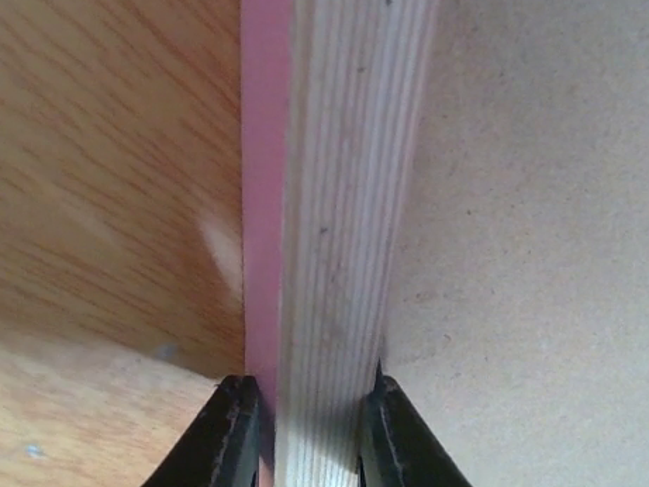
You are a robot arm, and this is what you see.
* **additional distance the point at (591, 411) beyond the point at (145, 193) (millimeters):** 84
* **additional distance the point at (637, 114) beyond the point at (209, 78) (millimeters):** 34
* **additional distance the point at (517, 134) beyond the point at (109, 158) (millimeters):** 25
